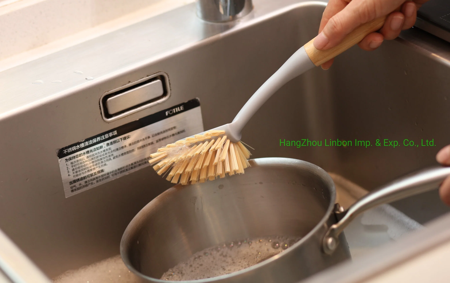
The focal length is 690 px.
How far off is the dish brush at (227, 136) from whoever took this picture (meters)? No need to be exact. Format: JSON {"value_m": 0.58}
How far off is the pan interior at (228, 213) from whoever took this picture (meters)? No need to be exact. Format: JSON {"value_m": 0.61}
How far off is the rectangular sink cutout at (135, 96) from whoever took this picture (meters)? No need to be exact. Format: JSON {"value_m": 0.60}
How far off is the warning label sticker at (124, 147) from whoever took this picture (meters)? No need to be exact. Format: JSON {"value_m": 0.61}
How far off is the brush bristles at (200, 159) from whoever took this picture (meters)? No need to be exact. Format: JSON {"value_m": 0.56}
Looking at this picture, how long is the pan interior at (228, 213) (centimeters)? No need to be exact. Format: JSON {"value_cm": 19}
